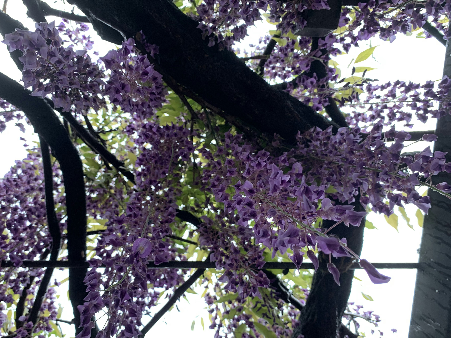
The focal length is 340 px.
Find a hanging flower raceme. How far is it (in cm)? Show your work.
Pixel: (86, 73)
Opposite edges: (3, 41), (162, 96)
Size in pixels = sqrt((162 - 3)^2 + (96 - 41)^2) = 168 px
Actual size: about 28.0 cm
Distance from the camera = focal length * actual size / size in pixels = 340 * 28.0 / 168 = 56.7 cm
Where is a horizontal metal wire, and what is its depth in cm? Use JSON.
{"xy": [171, 263], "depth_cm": 71.0}
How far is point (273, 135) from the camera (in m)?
0.818
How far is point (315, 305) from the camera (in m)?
0.959
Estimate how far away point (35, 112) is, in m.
0.731
